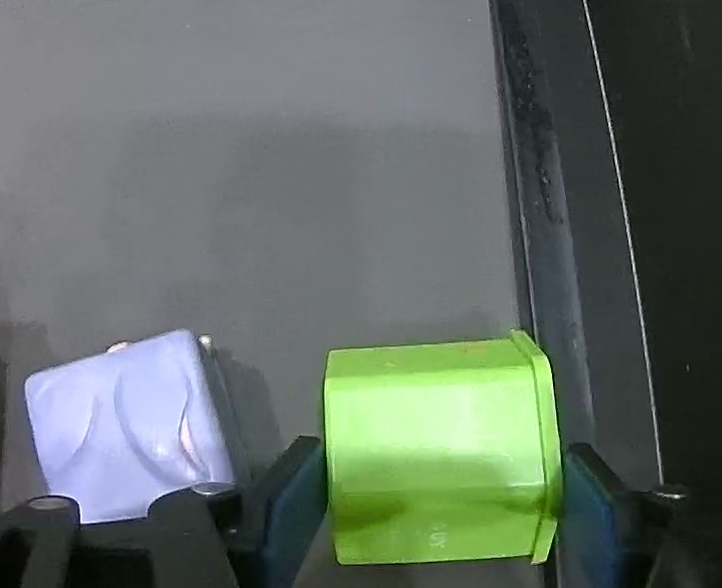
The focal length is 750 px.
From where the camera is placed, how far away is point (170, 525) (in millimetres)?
91

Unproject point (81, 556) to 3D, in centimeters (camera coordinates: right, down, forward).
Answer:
(-3.6, 3.3, 8.6)

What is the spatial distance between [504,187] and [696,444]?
93 millimetres

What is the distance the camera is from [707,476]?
18.4 cm

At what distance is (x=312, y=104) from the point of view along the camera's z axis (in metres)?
0.219

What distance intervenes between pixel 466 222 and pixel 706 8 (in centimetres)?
9.4

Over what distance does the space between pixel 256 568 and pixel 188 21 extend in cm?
18.4

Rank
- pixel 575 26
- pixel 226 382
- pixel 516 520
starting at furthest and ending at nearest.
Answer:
pixel 575 26 > pixel 226 382 > pixel 516 520

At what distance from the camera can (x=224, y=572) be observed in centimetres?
7.9

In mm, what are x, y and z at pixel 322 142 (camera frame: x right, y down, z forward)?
(-12, -44, 216)

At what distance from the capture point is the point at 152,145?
0.697 feet

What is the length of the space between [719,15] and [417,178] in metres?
0.099

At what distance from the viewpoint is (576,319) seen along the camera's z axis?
0.205 m

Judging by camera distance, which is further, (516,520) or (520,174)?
(520,174)

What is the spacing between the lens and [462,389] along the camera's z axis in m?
0.135

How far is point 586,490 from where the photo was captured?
0.372 feet

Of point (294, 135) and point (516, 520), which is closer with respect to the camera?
point (516, 520)

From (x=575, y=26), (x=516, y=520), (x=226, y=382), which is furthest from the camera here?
(x=575, y=26)

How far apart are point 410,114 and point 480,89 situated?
0.024 m

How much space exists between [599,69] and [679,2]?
0.036 meters

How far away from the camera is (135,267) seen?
201mm

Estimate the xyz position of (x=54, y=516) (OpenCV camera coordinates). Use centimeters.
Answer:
(-4.0, 2.9, 8.9)
